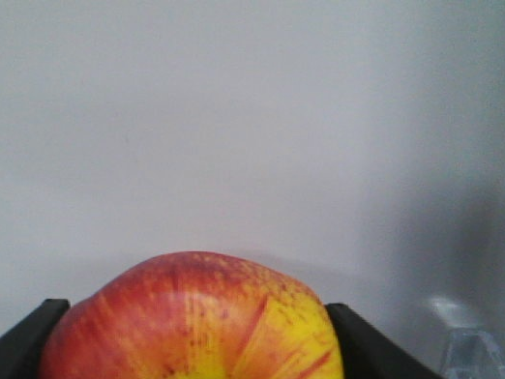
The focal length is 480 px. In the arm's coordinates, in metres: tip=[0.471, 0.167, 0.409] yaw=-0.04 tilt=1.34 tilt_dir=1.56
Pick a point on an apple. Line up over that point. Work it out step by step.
Apple: pixel (194, 367)
Spot straight below the gripper: (199, 335)
Error right in the image ≈ 0.001 m
Error up in the image ≈ -0.025 m
Image right, in the arm's axes = (cos(yaw), sin(yaw)) = (cos(-0.04), sin(-0.04)) = (0.999, -0.040)
Image up, in the arm's axes = (-sin(yaw), cos(yaw)) = (0.040, 0.999)
Move = error right · image right + error up · image up = 0.001 · (0.999, -0.040) + (-0.025) · (0.040, 0.999) = (0.000, -0.025) m
Goal = tip + move = (0.471, 0.167) + (0.000, -0.025) = (0.471, 0.142) m
Length of the move = √(0.000² + (-0.025)²) = 0.025 m
Lined up before the move (within 0.02 m)? 0.025 ≥ 0.02, so no
